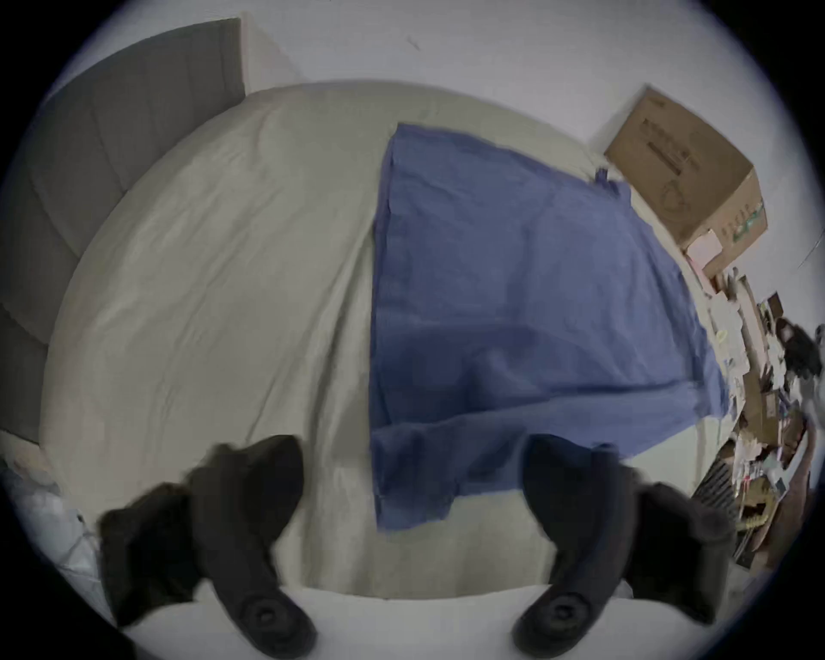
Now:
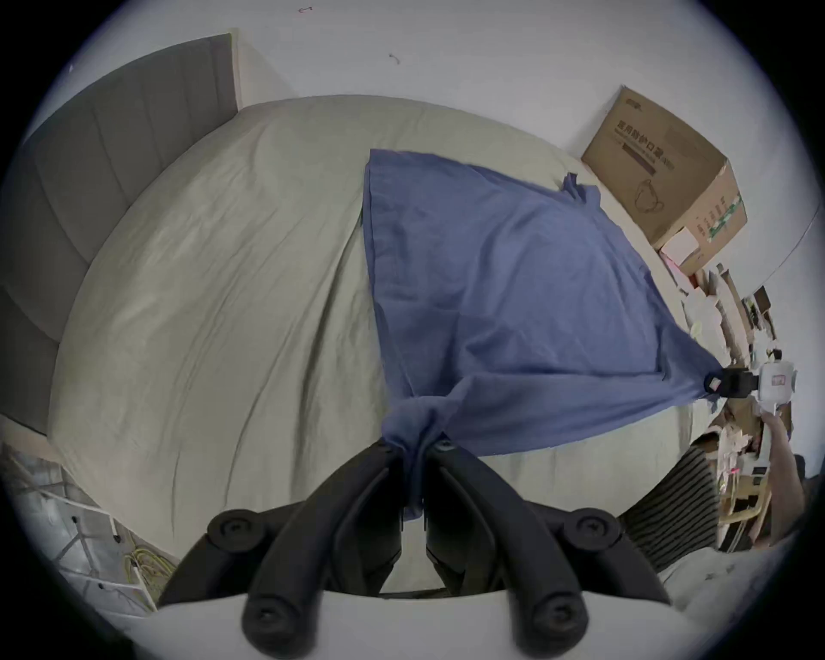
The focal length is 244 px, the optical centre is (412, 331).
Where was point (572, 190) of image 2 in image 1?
[606, 184]
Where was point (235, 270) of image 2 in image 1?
[227, 259]
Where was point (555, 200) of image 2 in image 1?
[589, 193]
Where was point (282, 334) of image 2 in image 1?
[281, 344]
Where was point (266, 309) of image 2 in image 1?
[261, 310]
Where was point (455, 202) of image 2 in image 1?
[491, 186]
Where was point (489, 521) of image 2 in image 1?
on the gripper
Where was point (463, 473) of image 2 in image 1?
on the gripper
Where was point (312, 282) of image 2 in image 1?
[321, 274]
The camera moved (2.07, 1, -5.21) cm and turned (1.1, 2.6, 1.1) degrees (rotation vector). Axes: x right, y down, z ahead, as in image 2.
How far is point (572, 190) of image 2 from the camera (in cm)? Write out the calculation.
Match in image 1: (606, 184)
Lens distortion: too large to triangulate
Estimated depth ~ 44.7 cm
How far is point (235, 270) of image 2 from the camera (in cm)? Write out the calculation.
Match in image 1: (227, 259)
Lens distortion: too large to triangulate
Estimated depth ~ 20.8 cm
